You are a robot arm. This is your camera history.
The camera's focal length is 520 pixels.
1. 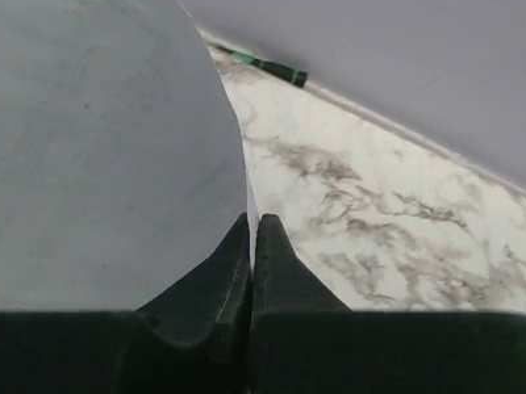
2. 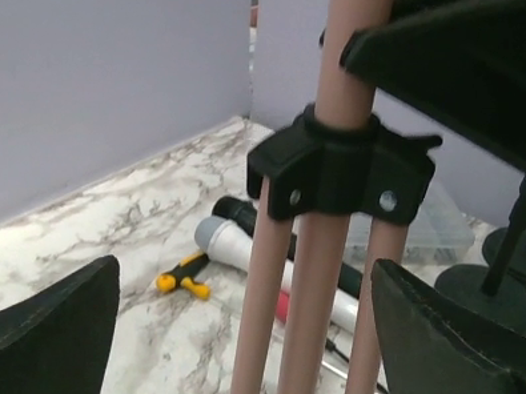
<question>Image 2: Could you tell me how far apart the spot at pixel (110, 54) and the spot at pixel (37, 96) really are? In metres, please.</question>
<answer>0.112 m.</answer>
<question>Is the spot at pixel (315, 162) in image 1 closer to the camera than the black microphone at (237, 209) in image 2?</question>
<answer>Yes.</answer>
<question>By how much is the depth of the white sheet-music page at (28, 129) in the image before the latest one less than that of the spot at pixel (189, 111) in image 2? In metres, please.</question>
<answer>0.588 m.</answer>
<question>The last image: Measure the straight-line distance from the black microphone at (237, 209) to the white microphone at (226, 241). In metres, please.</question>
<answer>0.058 m.</answer>
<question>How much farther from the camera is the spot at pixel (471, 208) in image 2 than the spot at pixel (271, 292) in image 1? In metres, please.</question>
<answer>0.696 m.</answer>
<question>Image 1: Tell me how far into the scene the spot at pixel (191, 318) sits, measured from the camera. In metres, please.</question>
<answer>0.078 m.</answer>
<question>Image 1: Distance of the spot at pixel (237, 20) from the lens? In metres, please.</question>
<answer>0.469 m.</answer>
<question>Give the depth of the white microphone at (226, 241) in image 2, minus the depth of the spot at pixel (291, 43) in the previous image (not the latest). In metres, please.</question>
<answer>0.093 m.</answer>
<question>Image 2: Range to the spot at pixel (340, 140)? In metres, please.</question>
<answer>0.174 m.</answer>
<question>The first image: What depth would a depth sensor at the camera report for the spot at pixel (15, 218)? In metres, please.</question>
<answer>0.273 m.</answer>
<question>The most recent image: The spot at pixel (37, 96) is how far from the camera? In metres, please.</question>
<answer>0.625 m.</answer>
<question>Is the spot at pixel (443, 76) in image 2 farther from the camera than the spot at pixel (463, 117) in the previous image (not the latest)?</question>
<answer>No.</answer>
